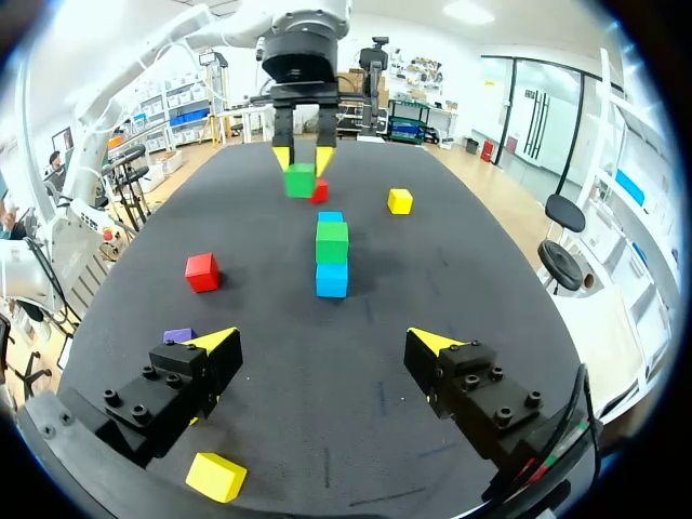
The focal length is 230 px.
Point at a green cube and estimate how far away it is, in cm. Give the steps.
Location: (332, 233)
Endpoints: (332, 222), (332, 263)
Size in pixels = 263 - 222 = 41 px
True size: about 4.0 cm
Depth = focal length * true size / size in pixels = 230 * 4.0 / 41 = 22.4 cm
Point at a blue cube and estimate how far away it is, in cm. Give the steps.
Location: (332, 276)
Endpoints: (316, 280), (347, 280)
Size in pixels = 347 - 316 = 31 px
True size: about 3.0 cm
Depth = focal length * true size / size in pixels = 230 * 3.0 / 31 = 22.3 cm
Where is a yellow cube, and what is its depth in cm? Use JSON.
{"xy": [400, 202], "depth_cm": 34.3}
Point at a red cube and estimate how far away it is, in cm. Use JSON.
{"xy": [202, 269], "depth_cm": 21.2}
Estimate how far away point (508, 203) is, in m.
2.14
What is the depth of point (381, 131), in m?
3.24
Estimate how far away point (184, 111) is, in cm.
323.7
